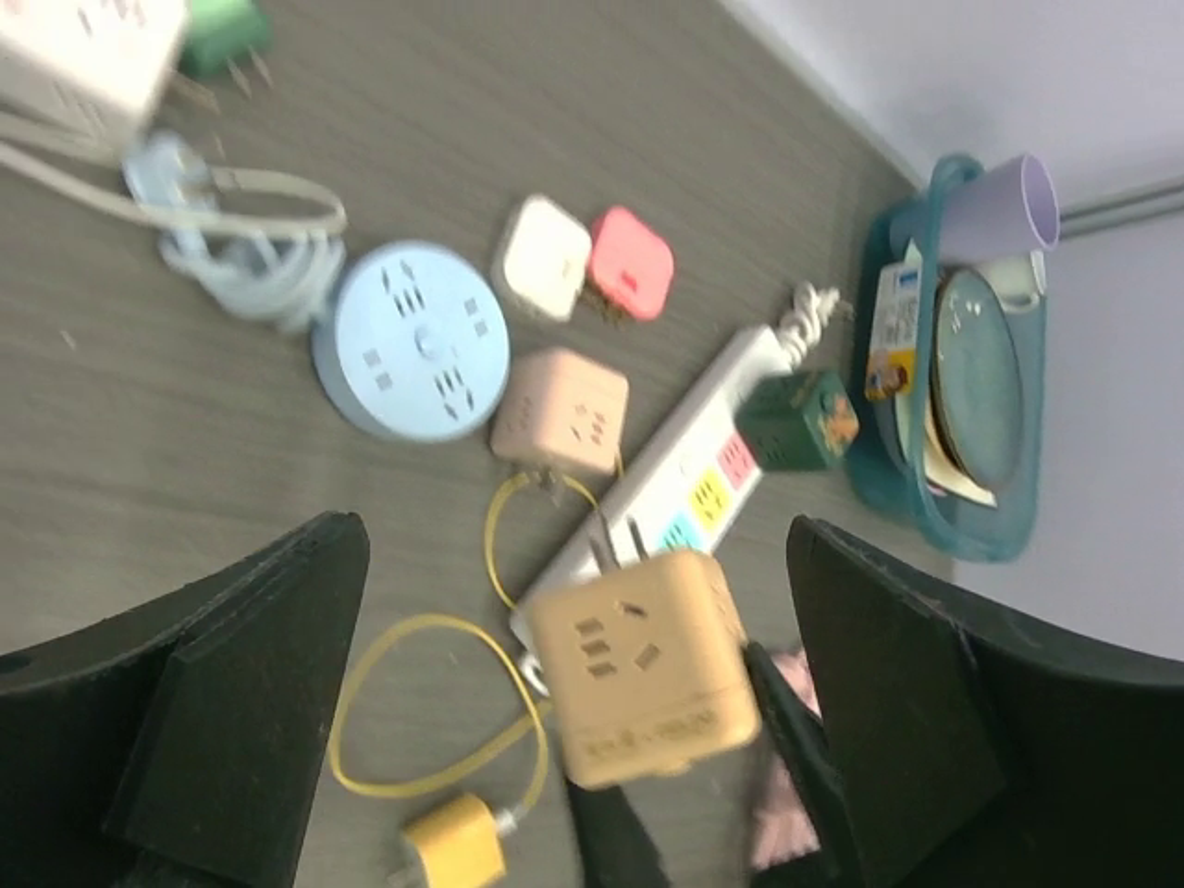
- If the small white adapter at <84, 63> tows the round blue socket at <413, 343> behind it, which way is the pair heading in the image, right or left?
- left
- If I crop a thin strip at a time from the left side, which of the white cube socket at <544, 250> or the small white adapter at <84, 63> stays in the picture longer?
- the white cube socket
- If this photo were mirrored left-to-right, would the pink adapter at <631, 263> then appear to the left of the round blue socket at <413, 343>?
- yes
